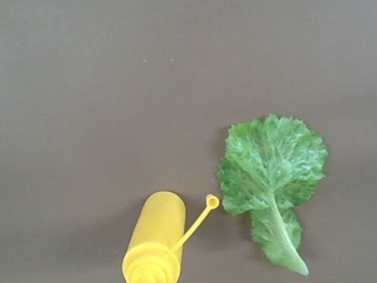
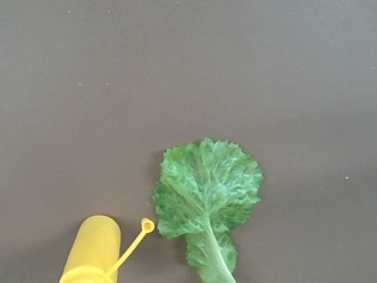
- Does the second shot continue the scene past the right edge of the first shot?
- yes
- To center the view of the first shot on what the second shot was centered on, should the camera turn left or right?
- right
